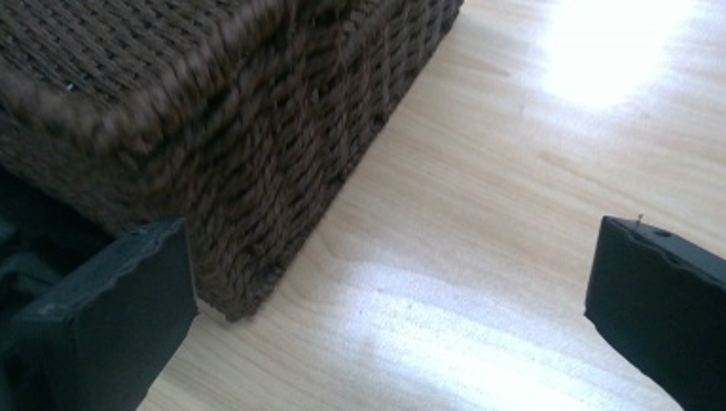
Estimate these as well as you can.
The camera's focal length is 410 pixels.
Camera distance of the point at (575, 349), in inches?
approximately 7.0 in
I need to know which of the point at (397, 296) and the point at (126, 118) is farther from the camera.
the point at (397, 296)
How much is the distance from the point at (575, 349) to the point at (417, 391), in inches?
approximately 2.8 in
Is the point at (668, 406) set back farther from the camera than the point at (397, 158)? Yes or no?
no
